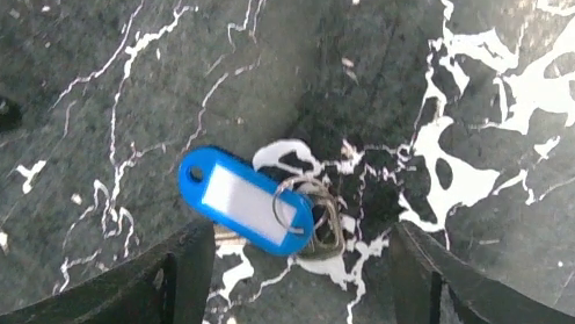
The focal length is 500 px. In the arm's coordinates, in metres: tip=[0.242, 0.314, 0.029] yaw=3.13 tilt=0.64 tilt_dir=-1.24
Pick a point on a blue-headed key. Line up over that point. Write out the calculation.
Blue-headed key: at (227, 189)
Spot straight below the gripper: (307, 218)
Error right in the picture ≈ -0.027 m
Error up in the picture ≈ 0.008 m
Picture right, in the arm's axes = (cos(yaw), sin(yaw)) = (cos(3.13), sin(3.13)) = (-1.000, 0.012)
Picture up, in the arm's axes = (-sin(yaw), cos(yaw)) = (-0.012, -1.000)
Move = error right · picture right + error up · picture up = -0.027 · (-1.000, 0.012) + 0.008 · (-0.012, -1.000) = (0.027, -0.008) m
Goal = tip + move = (0.242, 0.314) + (0.027, -0.008) = (0.269, 0.306) m
Distance to move = √(0.027² + (-0.008)²) = 0.028 m
Lined up already (within 0.02 m)? 0.028 ≥ 0.02, so no
